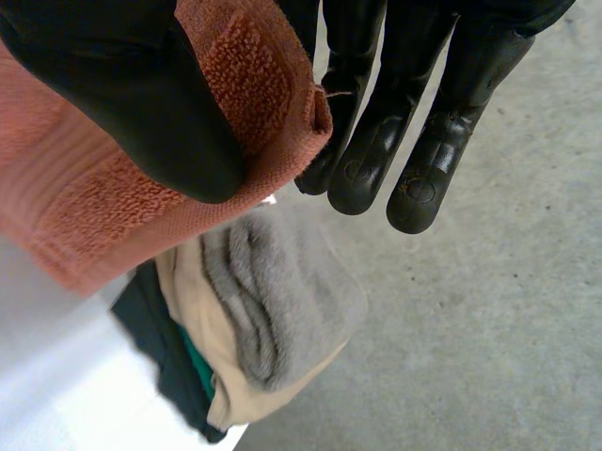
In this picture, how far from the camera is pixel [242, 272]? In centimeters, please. 32.9
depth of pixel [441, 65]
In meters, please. 0.615
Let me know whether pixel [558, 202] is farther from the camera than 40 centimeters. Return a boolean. True
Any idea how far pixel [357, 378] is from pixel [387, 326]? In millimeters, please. 159
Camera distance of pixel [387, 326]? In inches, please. 30.9
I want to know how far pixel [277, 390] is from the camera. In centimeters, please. 36.0
